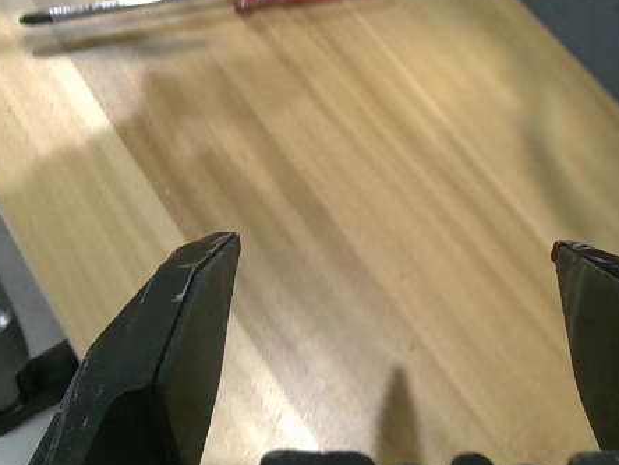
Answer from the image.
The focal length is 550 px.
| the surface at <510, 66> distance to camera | 28.6 centimeters. |
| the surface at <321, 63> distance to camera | 27.3 centimeters. |
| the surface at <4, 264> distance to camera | 78.4 centimeters. |
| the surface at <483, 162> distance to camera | 25.8 centimeters. |
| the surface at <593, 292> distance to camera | 10.5 centimeters. |
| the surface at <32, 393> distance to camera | 70.9 centimeters. |
